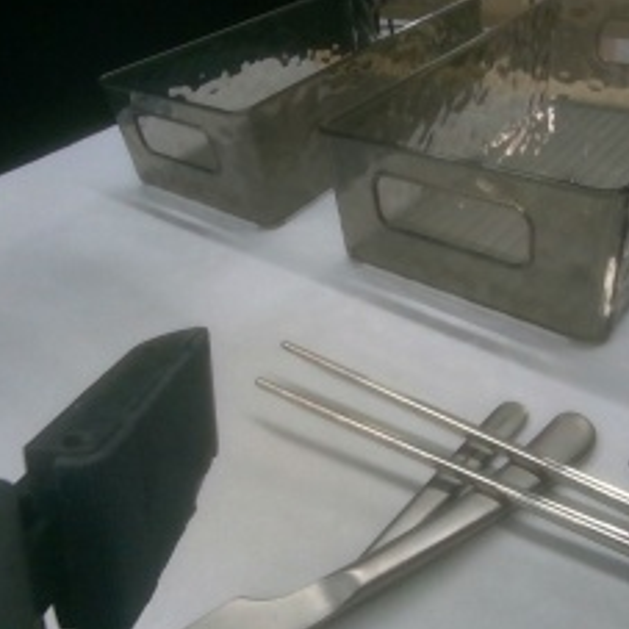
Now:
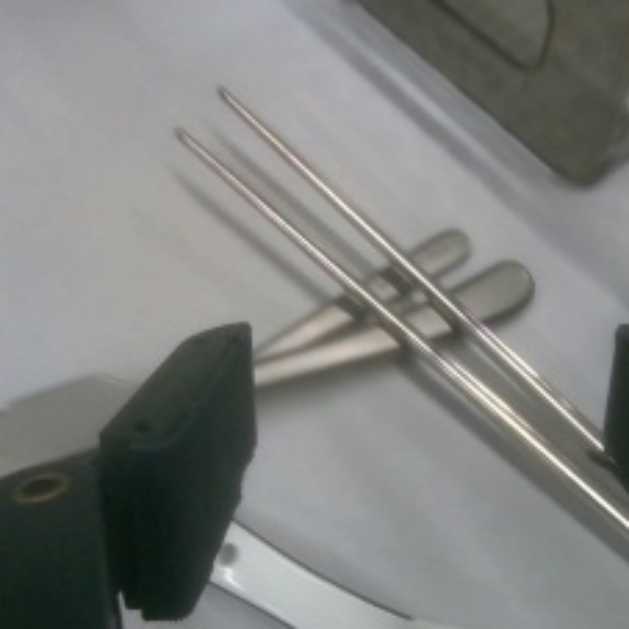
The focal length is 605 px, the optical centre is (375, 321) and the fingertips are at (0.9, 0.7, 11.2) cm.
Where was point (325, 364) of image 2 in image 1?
[440, 539]
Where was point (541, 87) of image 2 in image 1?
[538, 277]
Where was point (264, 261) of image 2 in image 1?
[355, 468]
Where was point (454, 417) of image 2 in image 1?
[574, 556]
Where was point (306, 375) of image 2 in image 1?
[426, 555]
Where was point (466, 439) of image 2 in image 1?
[593, 576]
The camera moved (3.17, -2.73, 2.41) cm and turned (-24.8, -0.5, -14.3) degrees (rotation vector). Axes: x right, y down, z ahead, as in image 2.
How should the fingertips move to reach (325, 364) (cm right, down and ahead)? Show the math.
In image 1: (440, 539)
Lens distortion: small
Without the rotation = (440, 539) rotated by (24.8, 0.5, 14.3) degrees = (420, 280)
Parallax in x = 420 − 325 = 95 px
Pixels from centre = 420 − 375 = 45 px
Depth = (focal length × move right − pixels from centre × move ahead) / parallax = (605 × 3.17 − 45 × 2.41) / 95 = (1917.85 − 108.45) / 95 = 1809.4 / 95 = 19.0 cm
Right of the camera = (x − centre x) × depth / focal length = (325 − 375) × 19.0 / 605 = -1.6 cm
Down from the camera = (y − centre y) × depth / focal length = (364 − 321) × 19.0 / 605 = 1.4 cm
From the fingertips = (right, down, depth) − fingertips = (-1.6, 1.4, 19.0) − (0.9, 0.7, 11.2) = (-2.5, 0.7, 7.8) cm
Between the fingers? no
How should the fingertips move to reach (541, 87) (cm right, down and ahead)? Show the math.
In image 1: (538, 277)
Lens distortion: small
Without the rotation = (538, 277) rotated by (24.8, 0.5, 14.3) degrees = (606, 40)
Parallax in x = 606 − 541 = 65 px
Pixels from centre = 606 − 375 = 231 px
Depth = (focal length × move right − pixels from centre × move ahead) / parallax = (605 × 3.17 − 231 × 2.41) / 65 = (1917.85 − 556.71) / 65 = 1361.14 / 65 = 20.9 cm
Right of the camera = (x − centre x) × depth / focal length = (541 − 375) × 20.9 / 605 = 5.7 cm
Down from the camera = (y − centre y) × depth / focal length = (87 − 321) × 20.9 / 605 = -8.1 cm
From the fingertips = (right, down, depth) − fingertips = (5.7, -8.1, 20.9) − (0.9, 0.7, 11.2) = (4.8, -8.8, 9.7) cm
Between the fingers? no
